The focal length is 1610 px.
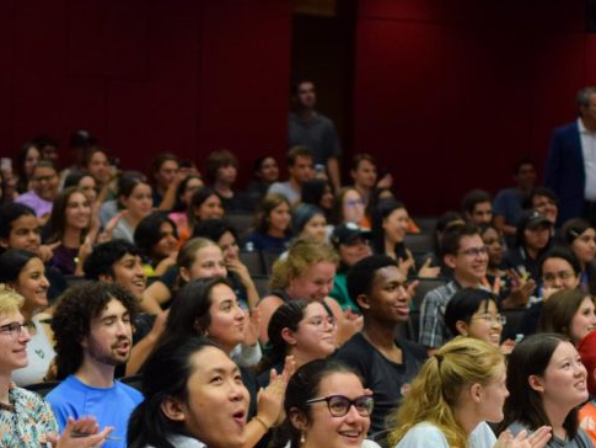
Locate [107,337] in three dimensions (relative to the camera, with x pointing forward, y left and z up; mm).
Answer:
(4594, 545, -325)

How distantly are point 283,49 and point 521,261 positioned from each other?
166 inches

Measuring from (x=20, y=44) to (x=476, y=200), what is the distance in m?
3.75

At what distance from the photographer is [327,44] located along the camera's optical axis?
15.2 m

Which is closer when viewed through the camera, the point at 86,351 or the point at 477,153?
the point at 86,351

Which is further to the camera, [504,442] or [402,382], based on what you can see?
[402,382]

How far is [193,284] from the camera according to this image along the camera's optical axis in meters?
5.16

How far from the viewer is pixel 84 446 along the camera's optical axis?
3914 mm

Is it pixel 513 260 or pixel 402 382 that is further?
pixel 513 260

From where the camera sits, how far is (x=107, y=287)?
4.64 meters

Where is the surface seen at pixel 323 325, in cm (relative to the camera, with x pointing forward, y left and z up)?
(519, -8, -33)

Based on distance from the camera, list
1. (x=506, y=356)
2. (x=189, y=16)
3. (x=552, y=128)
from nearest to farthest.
1. (x=506, y=356)
2. (x=189, y=16)
3. (x=552, y=128)

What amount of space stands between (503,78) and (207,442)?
1249 centimetres

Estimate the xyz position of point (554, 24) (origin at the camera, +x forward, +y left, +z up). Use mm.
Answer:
(15597, -2445, 1898)

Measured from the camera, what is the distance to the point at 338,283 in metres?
7.87

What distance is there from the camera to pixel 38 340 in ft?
19.0

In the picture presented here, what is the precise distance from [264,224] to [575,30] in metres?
7.01

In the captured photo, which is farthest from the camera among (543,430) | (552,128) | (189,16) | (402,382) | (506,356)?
(552,128)

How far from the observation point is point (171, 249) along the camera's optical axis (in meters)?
7.58

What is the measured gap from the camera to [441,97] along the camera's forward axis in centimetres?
1507

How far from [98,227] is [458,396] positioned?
551 cm

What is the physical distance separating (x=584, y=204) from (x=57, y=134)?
3993 millimetres

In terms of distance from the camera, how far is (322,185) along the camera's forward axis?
11299mm
